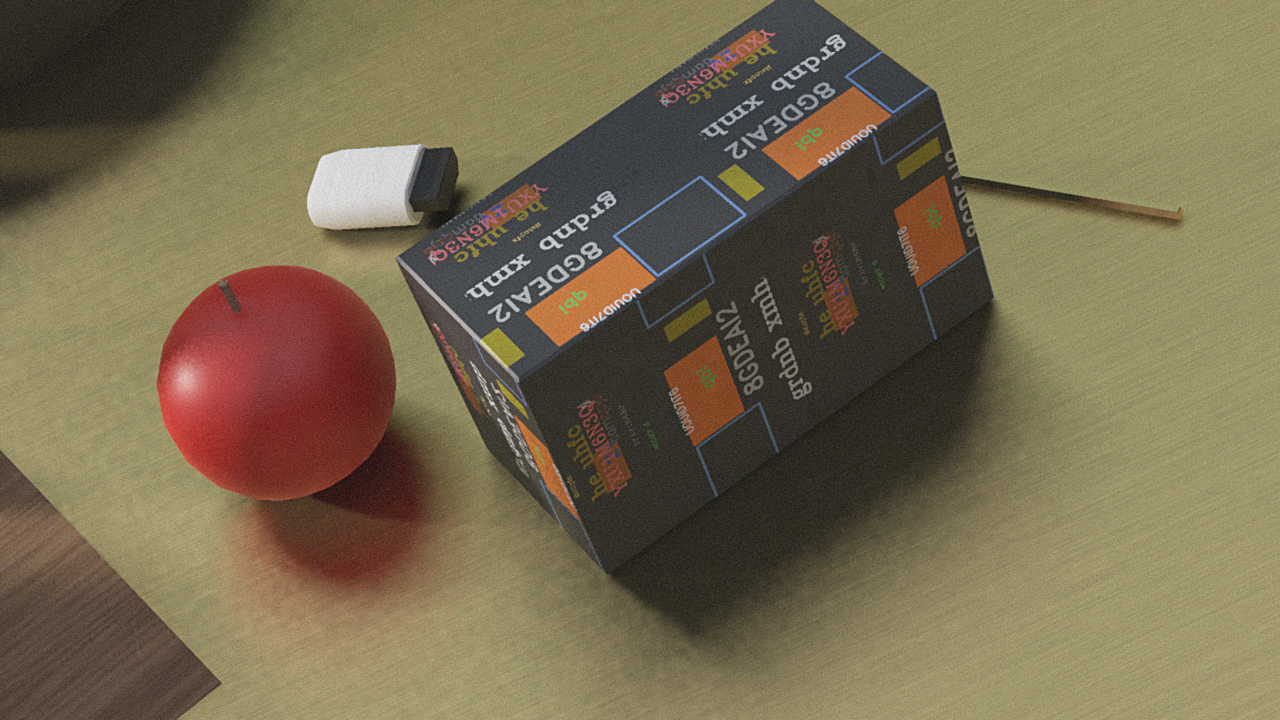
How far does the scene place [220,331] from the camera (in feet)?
2.57

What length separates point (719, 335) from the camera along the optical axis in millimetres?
744

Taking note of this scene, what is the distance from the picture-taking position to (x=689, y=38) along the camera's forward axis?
35.36 inches

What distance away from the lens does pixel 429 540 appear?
2.603 ft

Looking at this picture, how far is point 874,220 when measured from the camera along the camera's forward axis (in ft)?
2.47

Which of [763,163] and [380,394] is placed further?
[380,394]

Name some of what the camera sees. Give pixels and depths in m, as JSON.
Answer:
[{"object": "plug", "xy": [381, 186], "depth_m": 0.871}]

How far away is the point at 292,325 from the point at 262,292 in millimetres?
15

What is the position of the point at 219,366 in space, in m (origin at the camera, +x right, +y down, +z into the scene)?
(-0.108, 0.002, 0.778)

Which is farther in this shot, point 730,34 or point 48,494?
point 48,494

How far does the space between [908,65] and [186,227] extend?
0.22m

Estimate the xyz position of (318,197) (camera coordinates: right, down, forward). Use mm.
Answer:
(-93, -47, 877)

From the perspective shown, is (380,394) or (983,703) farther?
(380,394)

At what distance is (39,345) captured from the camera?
2.910ft

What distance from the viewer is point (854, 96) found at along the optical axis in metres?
0.75

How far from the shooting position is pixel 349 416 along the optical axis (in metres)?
0.79

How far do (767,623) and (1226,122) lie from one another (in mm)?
193

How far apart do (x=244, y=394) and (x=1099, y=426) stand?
21.6 centimetres
